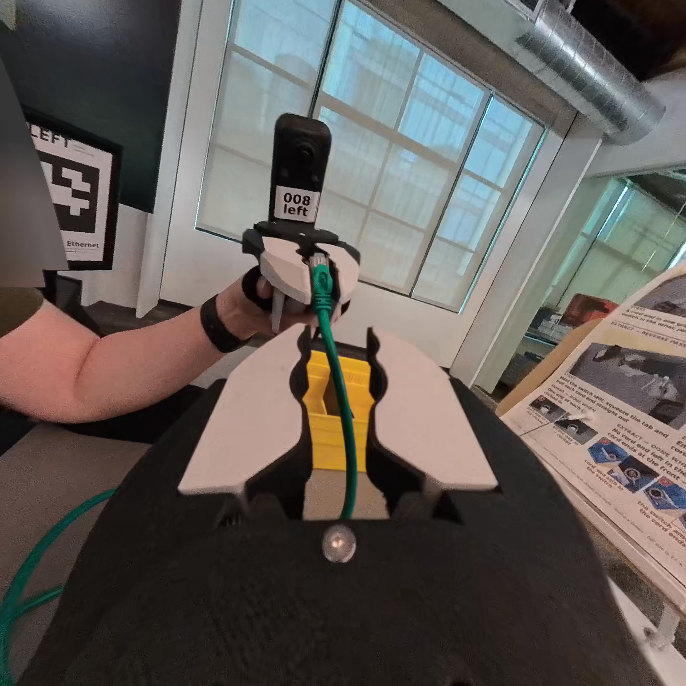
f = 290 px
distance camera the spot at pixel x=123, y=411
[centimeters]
Looks like 35 cm.
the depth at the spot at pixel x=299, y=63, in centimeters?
It's roughly 232 cm from the lens.
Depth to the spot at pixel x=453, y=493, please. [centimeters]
Close to 6 cm.
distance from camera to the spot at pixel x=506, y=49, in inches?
Somewhere near 81 in.
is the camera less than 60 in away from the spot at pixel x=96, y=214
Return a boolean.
true
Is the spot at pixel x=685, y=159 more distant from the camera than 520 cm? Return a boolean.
false
